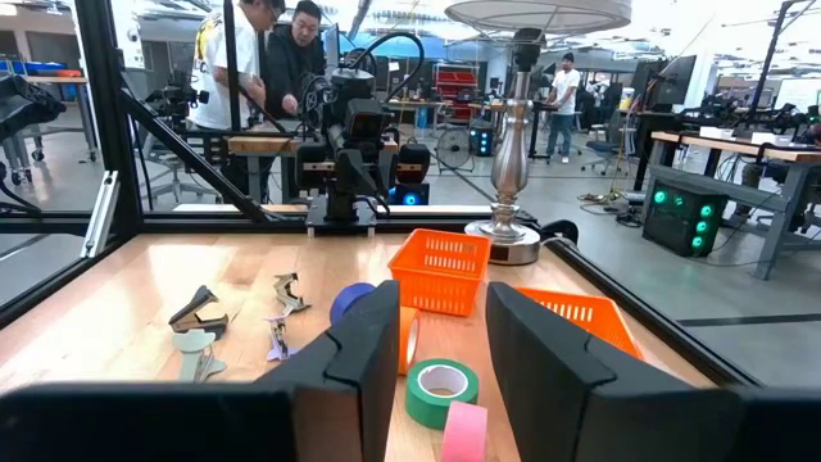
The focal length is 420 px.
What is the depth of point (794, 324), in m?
2.18
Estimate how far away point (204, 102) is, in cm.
212.3
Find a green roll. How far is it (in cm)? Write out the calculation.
Location: (440, 376)
Endpoints: (406, 394), (477, 394)
Size in the image = 477 − 406 = 71 px
Physical size ≈ 5.9 cm
Distance = focal length × physical size ÷ size in the image = 420 × 5.9 ÷ 71 = 34.9 cm
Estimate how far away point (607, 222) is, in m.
3.64
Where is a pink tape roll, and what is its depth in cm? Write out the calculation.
Location: (466, 427)
Endpoints: (445, 430), (485, 434)
Size in the image = √((485 − 445)² + (434 − 430)²) = 40 px
Physical size ≈ 2.5 cm
Distance = focal length × physical size ÷ size in the image = 420 × 2.5 ÷ 40 = 26.2 cm
